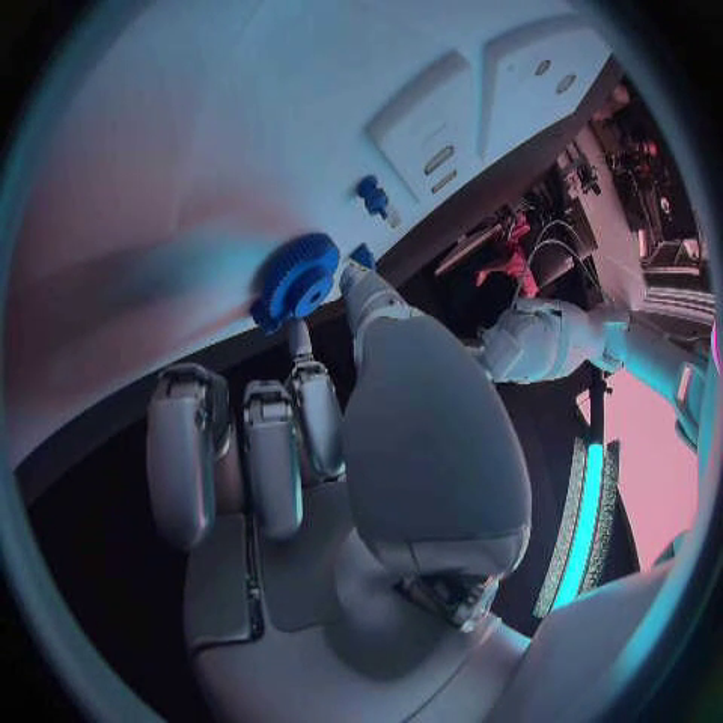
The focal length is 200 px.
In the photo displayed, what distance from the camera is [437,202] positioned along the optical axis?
0.18m

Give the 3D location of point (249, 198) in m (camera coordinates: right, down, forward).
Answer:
(-0.043, -0.053, 0.065)

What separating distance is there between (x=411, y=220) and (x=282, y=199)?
0.532 ft

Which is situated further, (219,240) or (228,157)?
(219,240)

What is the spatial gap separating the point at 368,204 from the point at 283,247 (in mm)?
54

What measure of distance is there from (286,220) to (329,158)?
3.4 centimetres

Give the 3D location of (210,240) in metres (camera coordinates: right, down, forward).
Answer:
(-0.062, -0.042, 0.068)

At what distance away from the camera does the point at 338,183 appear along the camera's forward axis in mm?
90

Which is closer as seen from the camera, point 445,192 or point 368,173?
point 368,173

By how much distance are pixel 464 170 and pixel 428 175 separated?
61 millimetres

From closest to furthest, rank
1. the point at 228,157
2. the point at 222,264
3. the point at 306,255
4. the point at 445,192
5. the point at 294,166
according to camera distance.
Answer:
the point at 228,157 < the point at 294,166 < the point at 222,264 < the point at 306,255 < the point at 445,192

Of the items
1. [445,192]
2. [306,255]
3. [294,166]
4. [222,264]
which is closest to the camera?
[294,166]

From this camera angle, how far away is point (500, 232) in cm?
110.9

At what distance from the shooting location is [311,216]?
0.10m

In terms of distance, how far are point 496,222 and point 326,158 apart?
5.246 feet

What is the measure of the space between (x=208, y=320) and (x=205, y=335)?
19mm

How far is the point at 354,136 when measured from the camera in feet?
0.22

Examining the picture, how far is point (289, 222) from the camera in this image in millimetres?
95

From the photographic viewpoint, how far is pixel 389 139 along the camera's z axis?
2.71 inches

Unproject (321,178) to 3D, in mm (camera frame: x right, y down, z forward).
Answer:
(-16, -69, 80)

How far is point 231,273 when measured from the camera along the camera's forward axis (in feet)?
0.32

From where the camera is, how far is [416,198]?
0.14m

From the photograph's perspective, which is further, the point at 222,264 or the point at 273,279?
the point at 273,279
